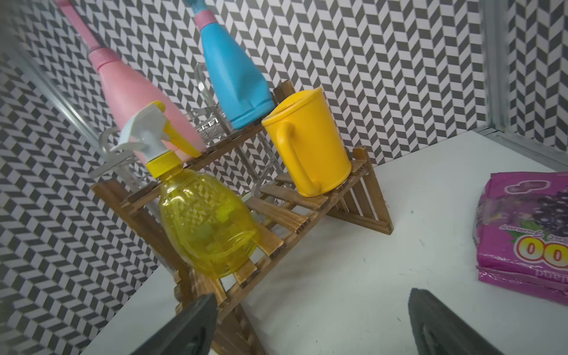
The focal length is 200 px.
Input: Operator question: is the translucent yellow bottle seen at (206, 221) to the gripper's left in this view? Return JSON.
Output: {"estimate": true}
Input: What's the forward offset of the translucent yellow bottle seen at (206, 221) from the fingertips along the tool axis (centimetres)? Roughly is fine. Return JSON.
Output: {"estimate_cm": 11}
